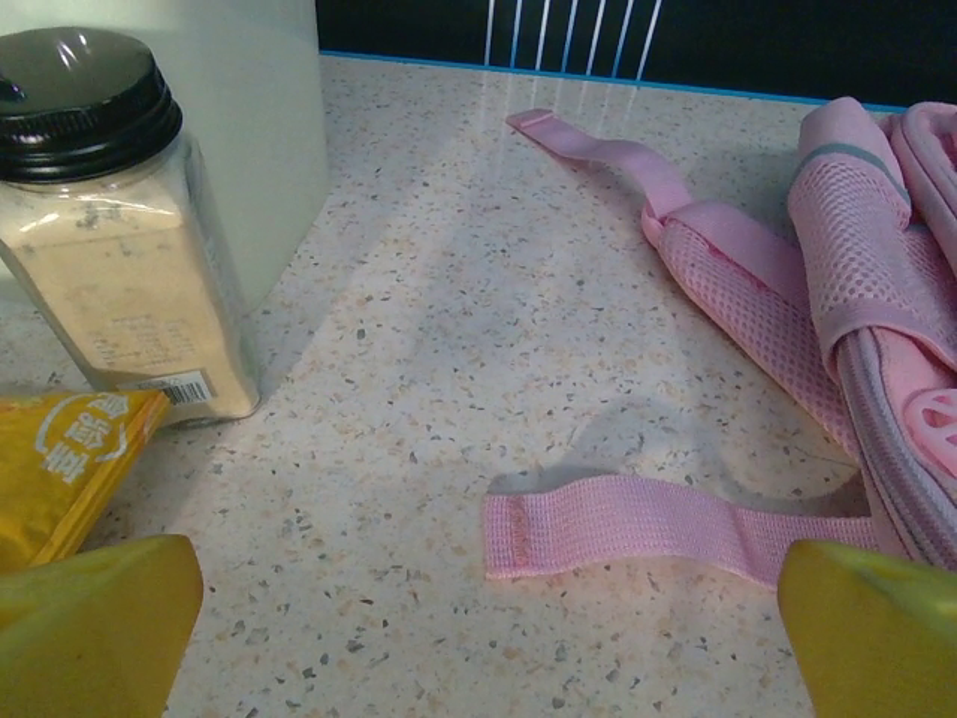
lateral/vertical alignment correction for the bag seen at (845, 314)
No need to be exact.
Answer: right by 11cm and up by 1cm
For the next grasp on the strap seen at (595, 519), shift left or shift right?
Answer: right
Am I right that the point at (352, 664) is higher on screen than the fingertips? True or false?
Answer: false
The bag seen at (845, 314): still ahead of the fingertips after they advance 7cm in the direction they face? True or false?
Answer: true
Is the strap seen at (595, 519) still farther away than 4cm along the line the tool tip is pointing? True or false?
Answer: true
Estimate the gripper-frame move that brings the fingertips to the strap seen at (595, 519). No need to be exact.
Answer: right by 3cm, down by 5cm and forward by 6cm
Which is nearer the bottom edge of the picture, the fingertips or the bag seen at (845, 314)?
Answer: the fingertips
